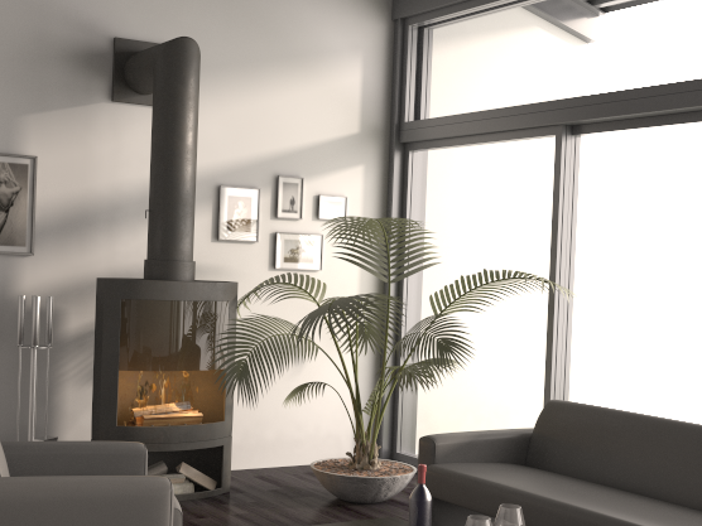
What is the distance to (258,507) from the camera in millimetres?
6167

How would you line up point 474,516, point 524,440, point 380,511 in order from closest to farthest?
point 474,516
point 524,440
point 380,511

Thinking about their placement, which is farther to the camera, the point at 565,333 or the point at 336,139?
the point at 336,139

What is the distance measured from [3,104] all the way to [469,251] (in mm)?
3495

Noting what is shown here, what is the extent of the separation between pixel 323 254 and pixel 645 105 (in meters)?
2.53

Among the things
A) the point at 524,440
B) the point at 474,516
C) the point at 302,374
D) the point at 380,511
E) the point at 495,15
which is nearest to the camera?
the point at 474,516

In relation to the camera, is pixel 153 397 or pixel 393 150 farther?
pixel 393 150

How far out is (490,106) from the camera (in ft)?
27.2

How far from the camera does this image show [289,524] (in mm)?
5817

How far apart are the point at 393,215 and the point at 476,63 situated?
4.50 feet

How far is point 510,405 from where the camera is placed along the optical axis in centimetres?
847

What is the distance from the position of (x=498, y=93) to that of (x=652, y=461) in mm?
3908

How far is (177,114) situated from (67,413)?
1907mm

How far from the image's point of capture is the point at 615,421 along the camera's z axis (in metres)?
5.37

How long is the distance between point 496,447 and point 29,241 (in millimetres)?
2926

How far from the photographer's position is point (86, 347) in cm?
668

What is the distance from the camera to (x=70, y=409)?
664 cm

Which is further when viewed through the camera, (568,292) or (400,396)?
(400,396)

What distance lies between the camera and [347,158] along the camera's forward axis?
25.1 feet

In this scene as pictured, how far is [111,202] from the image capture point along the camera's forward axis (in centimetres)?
675

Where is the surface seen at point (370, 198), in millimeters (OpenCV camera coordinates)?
(135, -444, 7752)

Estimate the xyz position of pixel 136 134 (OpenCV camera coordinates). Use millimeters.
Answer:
(-1307, -786, 6828)

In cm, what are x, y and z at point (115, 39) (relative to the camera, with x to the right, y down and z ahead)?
(-141, -134, 672)
